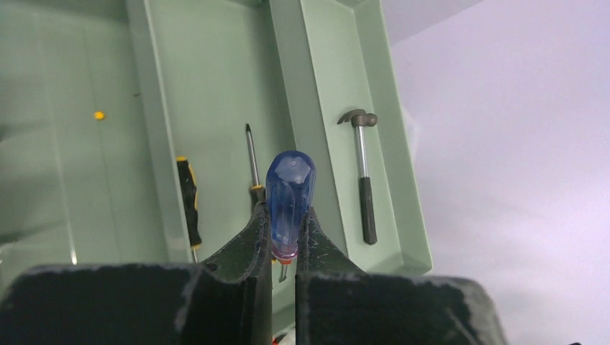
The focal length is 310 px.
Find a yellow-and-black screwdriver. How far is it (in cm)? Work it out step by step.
Location: (185, 169)
Edges: (183, 157), (198, 247)
Apparent span = sqrt((198 - 183)^2 + (247 - 157)^2) = 91 px
Real span ≈ 8.5 cm
Depth = focal length * real span / apparent span = 310 * 8.5 / 91 = 29.0 cm
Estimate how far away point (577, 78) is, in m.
0.549
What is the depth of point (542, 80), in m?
0.584
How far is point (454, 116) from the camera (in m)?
0.705
